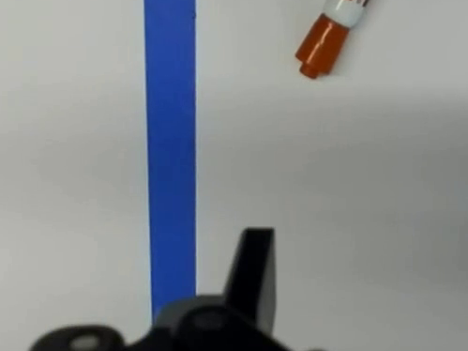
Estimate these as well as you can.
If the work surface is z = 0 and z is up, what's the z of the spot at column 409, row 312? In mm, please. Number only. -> 0
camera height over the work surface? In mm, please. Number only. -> 327
